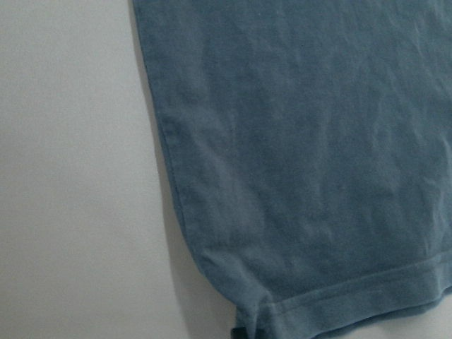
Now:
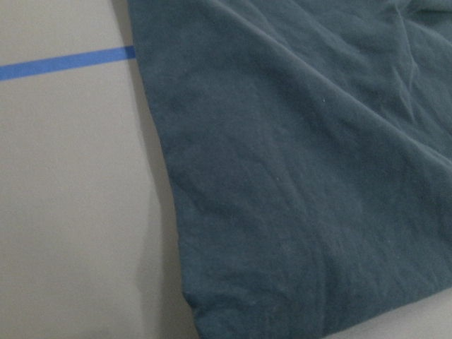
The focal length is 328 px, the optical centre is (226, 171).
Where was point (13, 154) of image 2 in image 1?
out of view
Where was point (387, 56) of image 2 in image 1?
out of view
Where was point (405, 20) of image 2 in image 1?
out of view
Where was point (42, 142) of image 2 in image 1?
out of view
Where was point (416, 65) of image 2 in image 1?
out of view
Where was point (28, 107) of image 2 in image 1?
out of view
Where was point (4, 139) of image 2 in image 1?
out of view
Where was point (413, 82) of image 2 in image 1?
out of view
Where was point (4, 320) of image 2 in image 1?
out of view
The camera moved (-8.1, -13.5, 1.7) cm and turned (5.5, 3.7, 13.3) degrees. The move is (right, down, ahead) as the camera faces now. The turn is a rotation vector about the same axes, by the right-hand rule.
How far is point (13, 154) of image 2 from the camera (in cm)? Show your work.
Same point in image 1: out of view, so can't triangulate
Depth ≈ 17.4 cm
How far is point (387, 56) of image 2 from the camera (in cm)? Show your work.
Same point in image 1: out of view, so can't triangulate
Depth ≈ 26.2 cm
